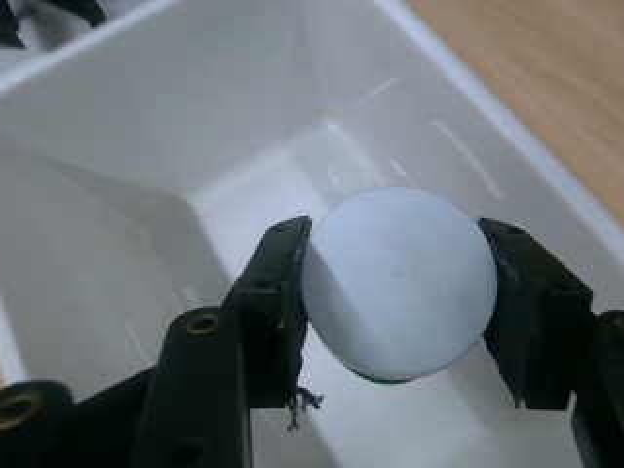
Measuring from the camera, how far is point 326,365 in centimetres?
24.4

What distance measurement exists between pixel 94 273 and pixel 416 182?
0.603 ft

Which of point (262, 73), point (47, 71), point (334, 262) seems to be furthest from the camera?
point (262, 73)

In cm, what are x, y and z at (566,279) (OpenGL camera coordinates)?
(4.5, -0.8, -7.1)

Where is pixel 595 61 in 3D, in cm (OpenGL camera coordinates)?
(20.3, 12.4, -28.4)

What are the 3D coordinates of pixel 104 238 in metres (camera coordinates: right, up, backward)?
(-0.112, -0.003, -0.242)

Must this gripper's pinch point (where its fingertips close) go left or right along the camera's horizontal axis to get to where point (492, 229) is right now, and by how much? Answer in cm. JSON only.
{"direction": "right", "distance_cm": 2.2}

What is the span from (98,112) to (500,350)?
20.9cm

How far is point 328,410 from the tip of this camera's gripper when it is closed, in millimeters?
156

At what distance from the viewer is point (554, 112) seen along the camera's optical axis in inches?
10.86

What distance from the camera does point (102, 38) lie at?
0.191m

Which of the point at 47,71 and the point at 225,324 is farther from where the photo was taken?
the point at 47,71

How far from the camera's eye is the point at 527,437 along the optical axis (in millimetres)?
216

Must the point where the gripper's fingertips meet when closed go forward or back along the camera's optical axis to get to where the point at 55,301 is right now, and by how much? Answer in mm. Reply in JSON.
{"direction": "forward", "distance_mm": 72}

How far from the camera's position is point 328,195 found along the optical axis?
278 mm

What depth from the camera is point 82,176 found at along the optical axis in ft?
0.766

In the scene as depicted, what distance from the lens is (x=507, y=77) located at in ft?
0.950

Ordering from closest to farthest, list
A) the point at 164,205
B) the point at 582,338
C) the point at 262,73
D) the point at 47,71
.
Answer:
1. the point at 582,338
2. the point at 47,71
3. the point at 262,73
4. the point at 164,205

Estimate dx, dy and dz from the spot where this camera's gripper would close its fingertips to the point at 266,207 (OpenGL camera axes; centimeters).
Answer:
(-4.8, 2.4, -17.1)

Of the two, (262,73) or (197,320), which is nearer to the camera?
(197,320)

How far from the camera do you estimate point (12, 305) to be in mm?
164

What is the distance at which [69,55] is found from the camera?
0.623ft

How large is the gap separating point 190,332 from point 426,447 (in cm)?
20.0

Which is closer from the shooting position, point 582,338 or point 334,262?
point 582,338

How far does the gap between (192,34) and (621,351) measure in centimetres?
21.2

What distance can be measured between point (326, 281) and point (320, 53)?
0.198 m
